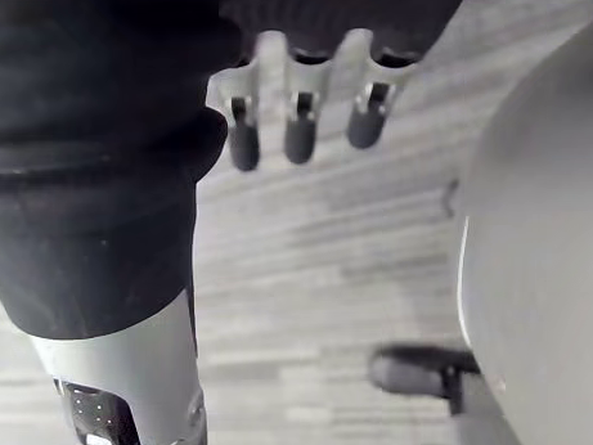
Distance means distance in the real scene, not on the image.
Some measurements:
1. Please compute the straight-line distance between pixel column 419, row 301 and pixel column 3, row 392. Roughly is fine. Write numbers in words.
One thousand forty-nine millimetres.
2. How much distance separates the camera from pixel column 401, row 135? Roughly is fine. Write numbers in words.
Five hundred ninety-seven millimetres.
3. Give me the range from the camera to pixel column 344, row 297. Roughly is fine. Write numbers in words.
Six hundred forty-one millimetres.
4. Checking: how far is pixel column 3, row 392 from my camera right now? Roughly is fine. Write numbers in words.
Nine hundred eighty-one millimetres.
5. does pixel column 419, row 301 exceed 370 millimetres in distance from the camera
Yes.
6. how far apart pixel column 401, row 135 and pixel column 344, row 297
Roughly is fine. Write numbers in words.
Two hundred seventy-five millimetres.
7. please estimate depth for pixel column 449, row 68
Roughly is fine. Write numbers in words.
Five hundred sixty-nine millimetres.
